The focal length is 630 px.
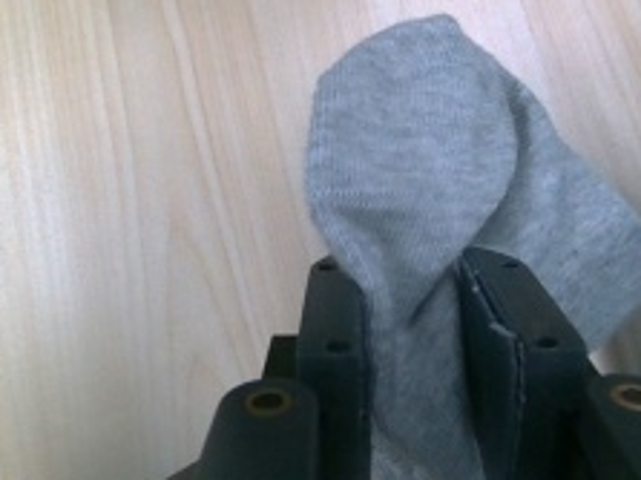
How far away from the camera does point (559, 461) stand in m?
0.07

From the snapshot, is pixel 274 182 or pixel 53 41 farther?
pixel 53 41

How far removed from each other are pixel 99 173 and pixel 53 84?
3.5 cm

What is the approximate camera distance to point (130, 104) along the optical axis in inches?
7.93

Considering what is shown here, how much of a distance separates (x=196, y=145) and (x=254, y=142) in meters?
0.02

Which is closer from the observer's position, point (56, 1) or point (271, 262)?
point (271, 262)

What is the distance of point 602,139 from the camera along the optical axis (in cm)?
17.8

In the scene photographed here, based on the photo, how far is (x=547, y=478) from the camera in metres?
0.07

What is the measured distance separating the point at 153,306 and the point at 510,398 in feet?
0.44

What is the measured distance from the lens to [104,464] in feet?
0.59

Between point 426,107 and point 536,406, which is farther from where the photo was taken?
point 426,107

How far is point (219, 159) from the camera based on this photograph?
0.634 ft

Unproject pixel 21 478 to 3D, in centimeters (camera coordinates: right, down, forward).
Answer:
(-8.6, 6.9, 18.2)

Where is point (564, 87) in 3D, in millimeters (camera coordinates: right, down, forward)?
(73, -45, 183)

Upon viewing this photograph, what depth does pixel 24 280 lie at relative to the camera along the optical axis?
19.4 centimetres

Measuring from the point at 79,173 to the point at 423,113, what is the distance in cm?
13.9

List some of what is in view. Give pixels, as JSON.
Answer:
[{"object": "grey sock", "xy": [455, 194]}]

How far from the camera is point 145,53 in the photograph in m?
0.20
